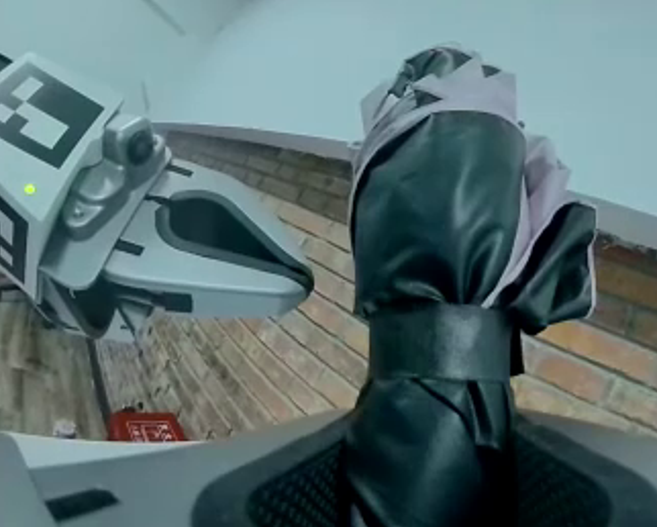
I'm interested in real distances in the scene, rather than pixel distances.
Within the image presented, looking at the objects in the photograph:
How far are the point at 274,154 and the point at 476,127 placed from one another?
1.07 metres

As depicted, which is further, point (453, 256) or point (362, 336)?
point (362, 336)

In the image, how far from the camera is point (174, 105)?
6.063ft

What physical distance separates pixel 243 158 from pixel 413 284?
4.108 ft

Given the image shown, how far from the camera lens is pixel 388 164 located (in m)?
0.10

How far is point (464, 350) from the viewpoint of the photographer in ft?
0.25

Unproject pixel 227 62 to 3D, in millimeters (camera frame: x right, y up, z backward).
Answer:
(-590, 1034, -1516)

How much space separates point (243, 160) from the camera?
120.6 centimetres

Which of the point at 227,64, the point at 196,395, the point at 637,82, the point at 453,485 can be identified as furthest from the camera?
the point at 227,64

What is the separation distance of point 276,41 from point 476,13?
3.046 ft

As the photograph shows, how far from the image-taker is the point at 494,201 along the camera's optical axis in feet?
0.28

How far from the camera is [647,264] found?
30.8 centimetres

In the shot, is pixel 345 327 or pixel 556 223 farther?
pixel 345 327

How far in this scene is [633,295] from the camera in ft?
1.03

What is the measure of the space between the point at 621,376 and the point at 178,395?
3.777 feet

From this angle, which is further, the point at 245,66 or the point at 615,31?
the point at 245,66

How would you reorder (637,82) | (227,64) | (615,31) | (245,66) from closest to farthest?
1. (637,82)
2. (615,31)
3. (245,66)
4. (227,64)

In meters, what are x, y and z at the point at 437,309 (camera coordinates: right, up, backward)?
(0.030, -0.013, -0.081)

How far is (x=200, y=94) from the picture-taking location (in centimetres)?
152.9

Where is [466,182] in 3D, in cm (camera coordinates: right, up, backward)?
(4.1, 2.5, -8.6)

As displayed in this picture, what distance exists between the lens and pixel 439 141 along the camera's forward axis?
9.1cm

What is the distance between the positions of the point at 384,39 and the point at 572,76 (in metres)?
0.52

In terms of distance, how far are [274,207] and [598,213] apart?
33.10 inches
